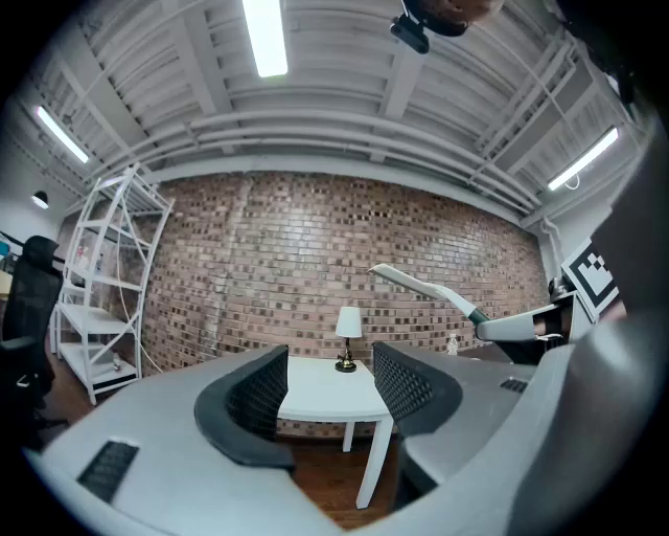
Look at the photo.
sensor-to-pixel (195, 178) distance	133.8 centimetres
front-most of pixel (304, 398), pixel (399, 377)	pixel (399, 377)
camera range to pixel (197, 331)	95.4 centimetres
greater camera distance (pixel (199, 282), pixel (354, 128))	pixel (354, 128)
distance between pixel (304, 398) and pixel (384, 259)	108.8 centimetres
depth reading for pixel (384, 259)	126.2 centimetres
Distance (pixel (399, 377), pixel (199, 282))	150.2 centimetres
